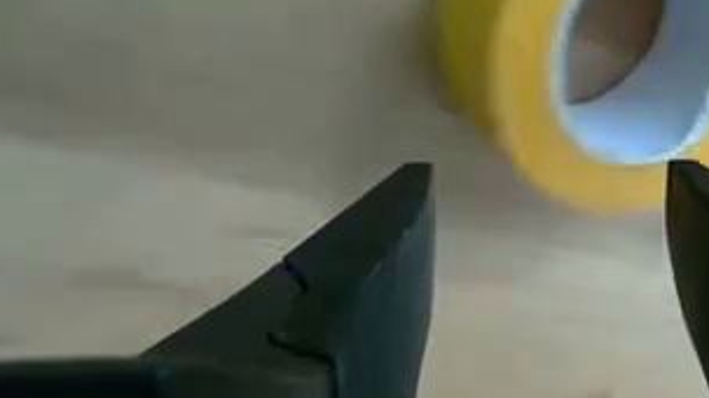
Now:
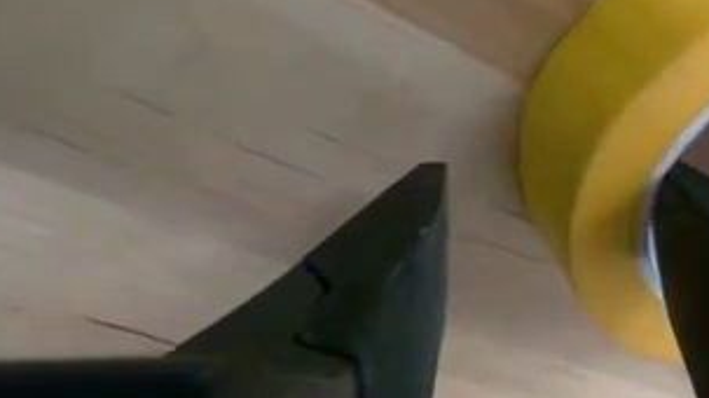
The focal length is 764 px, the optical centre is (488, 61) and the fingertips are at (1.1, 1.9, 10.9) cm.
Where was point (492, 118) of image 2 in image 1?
[409, 15]
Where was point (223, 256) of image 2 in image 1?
[190, 191]
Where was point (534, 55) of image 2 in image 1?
out of view
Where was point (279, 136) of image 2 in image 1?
[220, 62]
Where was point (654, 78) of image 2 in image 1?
out of view
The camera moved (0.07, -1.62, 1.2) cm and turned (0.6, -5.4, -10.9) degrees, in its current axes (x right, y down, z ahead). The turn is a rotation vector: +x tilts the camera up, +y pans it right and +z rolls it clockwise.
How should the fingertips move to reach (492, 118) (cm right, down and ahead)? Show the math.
In image 1: (409, 15)
Lens distortion: small
With the camera's turn undone = (409, 15) rotated by (-0.6, 5.4, 10.9) degrees = (490, 16)
Disparity in y = 16 - 118 = -102 px
Pixels from centre = 16 - 61 = -45 px
Depth = (focal length * move down - pixels from centre * move ahead) / disparity = (764 * (-1.62) - (-45) * 1.2) / (-102) = (-1237.68 - (-54)) / (-102) = -1183.68 / (-102) = 11.6 cm
Right of the camera = (x - centre x) * depth / focal length = (492 - 488) * 11.6 / 764 = 0.1 cm
Down from the camera = (y - centre y) * depth / focal length = (118 - 61) * 11.6 / 764 = 0.9 cm
Offset = (right, down, depth) - fingertips = (0.1, 0.9, 11.6) - (1.1, 1.9, 10.9) = (-1.0, -1.0, 0.7) cm
Would closing now pinch that exact spot? maybe
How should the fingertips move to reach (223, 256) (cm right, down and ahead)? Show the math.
In image 1: (190, 191)
Lens distortion: small
With the camera's turn undone = (190, 191) rotated by (-0.6, 5.4, 10.9) degrees = (250, 145)
Disparity in y = 145 - 256 = -111 px
Pixels from centre = 145 - 61 = 84 px
Depth = (focal length * move down - pixels from centre * move ahead) / disparity = (764 * (-1.62) - 84 * 1.2) / (-111) = (-1237.68 - 100.8) / (-111) = -1338.48 / (-111) = 12.1 cm
Right of the camera = (x - centre x) * depth / focal length = (223 - 488) * 12.1 / 764 = -4.2 cm
Down from the camera = (y - centre y) * depth / focal length = (256 - 61) * 12.1 / 764 = 3.1 cm
Offset = (right, down, depth) - fingertips = (-4.2, 3.1, 12.1) - (1.1, 1.9, 10.9) = (-5.3, 1.2, 1.2) cm
Would closing now pinch that exact spot? no
